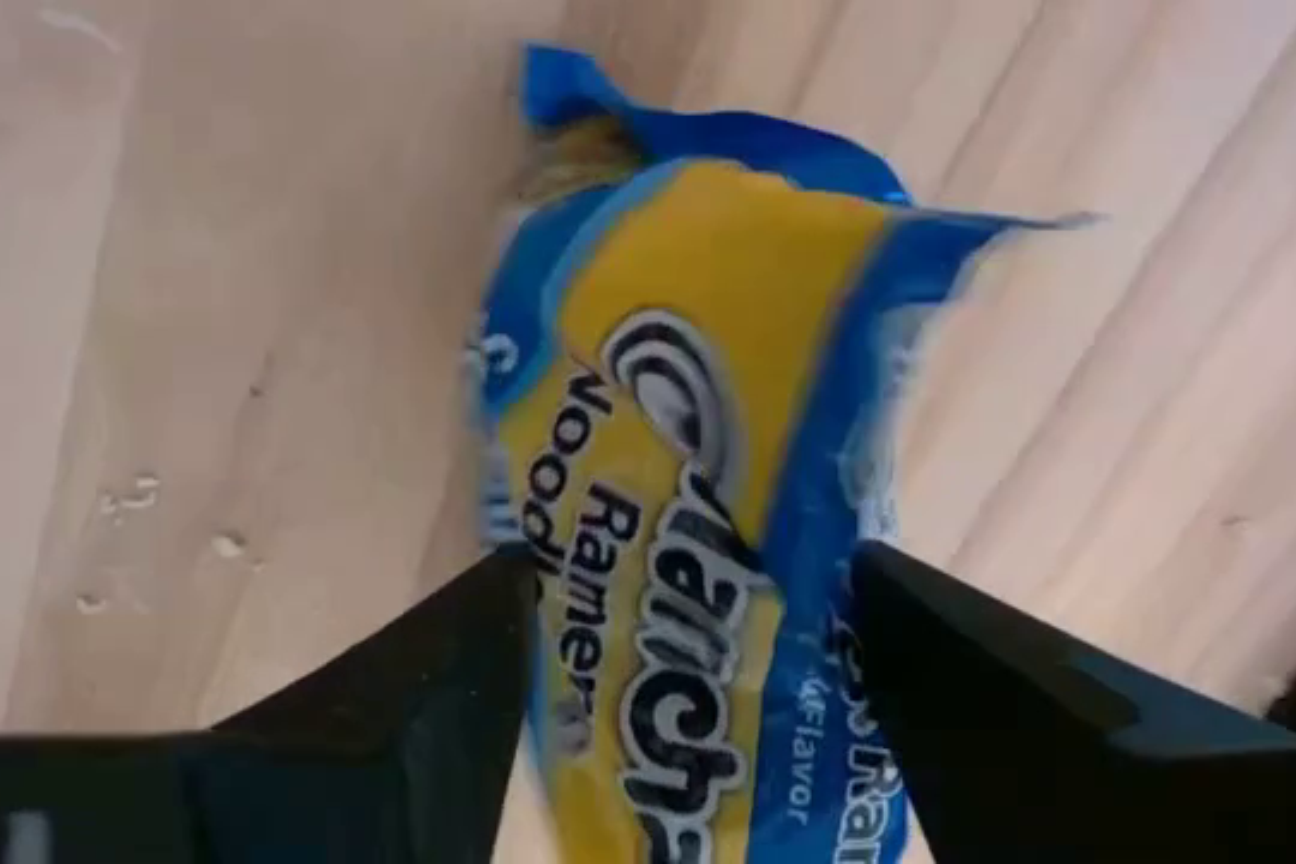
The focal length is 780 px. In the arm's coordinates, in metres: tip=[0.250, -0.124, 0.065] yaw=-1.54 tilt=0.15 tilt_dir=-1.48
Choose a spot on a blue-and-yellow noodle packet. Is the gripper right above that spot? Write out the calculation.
Blue-and-yellow noodle packet: pixel (726, 272)
Where the gripper would land: (702, 569)
Gap right in the picture: about 0.001 m
Gap up in the picture: about 0.042 m
Picture right, in the arm's axes = (cos(yaw), sin(yaw)) = (cos(-1.54), sin(-1.54)) = (0.031, -1.000)
Picture up, in the arm's axes = (-sin(yaw), cos(yaw)) = (1.000, 0.031)
Move = gap right * picture right + gap up * picture up = 0.001 * (0.031, -1.000) + 0.042 * (1.000, 0.031) = (0.042, 0.000) m
Target = tip + move = (0.250, -0.124) + (0.042, 0.000) = (0.292, -0.124) m
Length of the move = sqrt(0.042^2 + 0.000^2) = 0.042 m
Lined up (within 0.02 m)? 0.042 >= 0.02, so no
